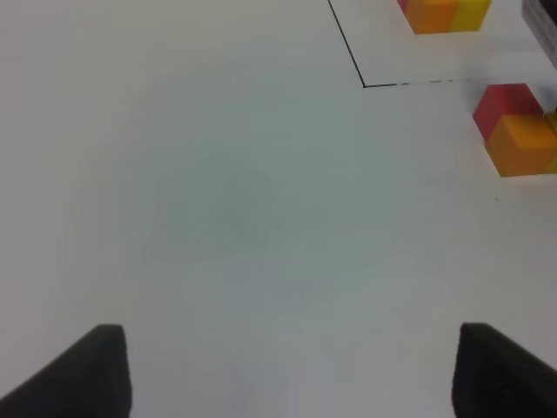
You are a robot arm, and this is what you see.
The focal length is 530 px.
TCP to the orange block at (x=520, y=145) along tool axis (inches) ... 13
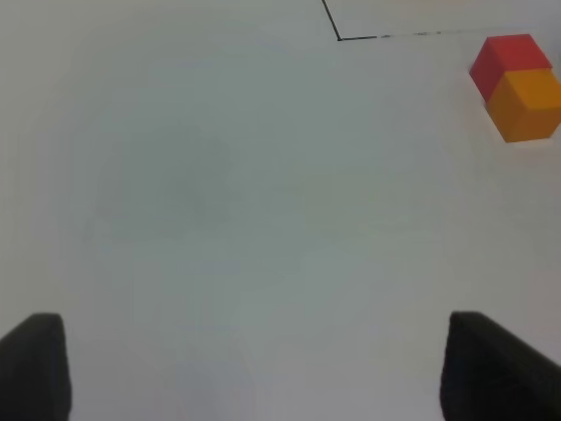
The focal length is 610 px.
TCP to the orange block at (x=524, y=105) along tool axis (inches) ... 13
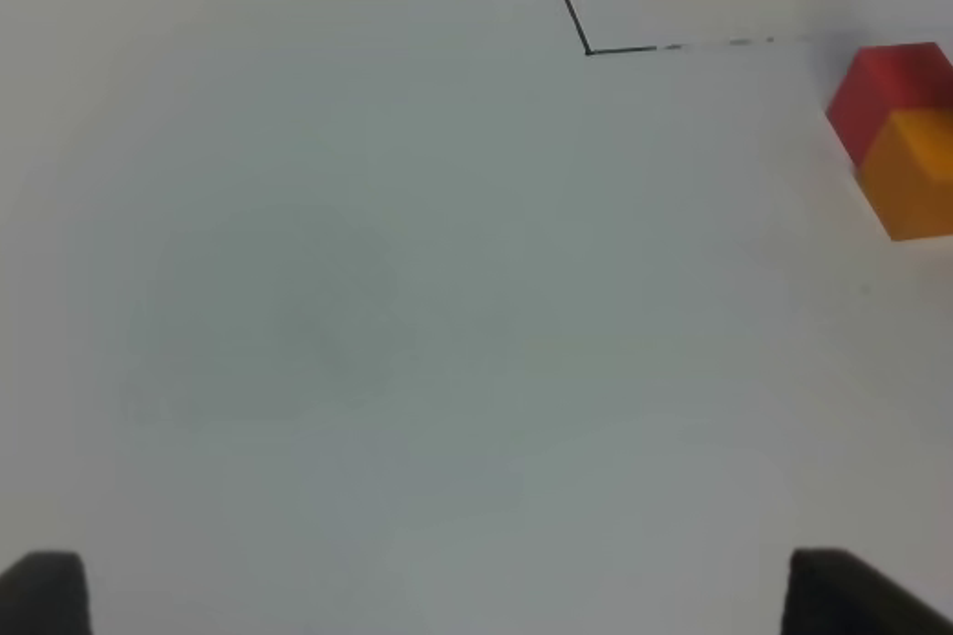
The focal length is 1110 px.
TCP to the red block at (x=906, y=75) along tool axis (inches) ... 15
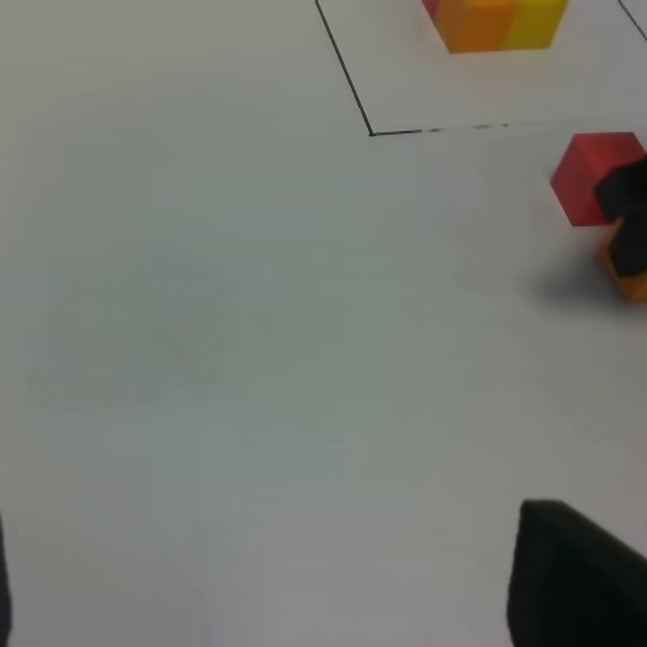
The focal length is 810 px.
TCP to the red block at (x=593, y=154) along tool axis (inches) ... 15
